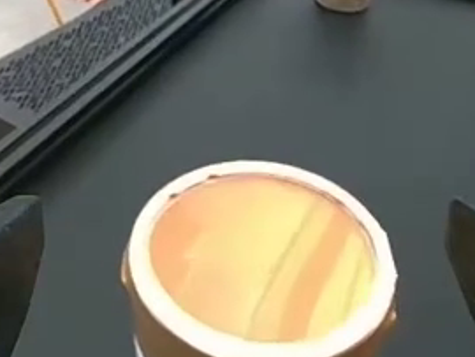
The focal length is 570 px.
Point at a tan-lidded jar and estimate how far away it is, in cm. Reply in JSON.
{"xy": [261, 266], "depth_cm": 12.7}
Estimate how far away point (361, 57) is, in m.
0.404
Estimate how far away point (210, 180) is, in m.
0.141
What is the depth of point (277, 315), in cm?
11.7
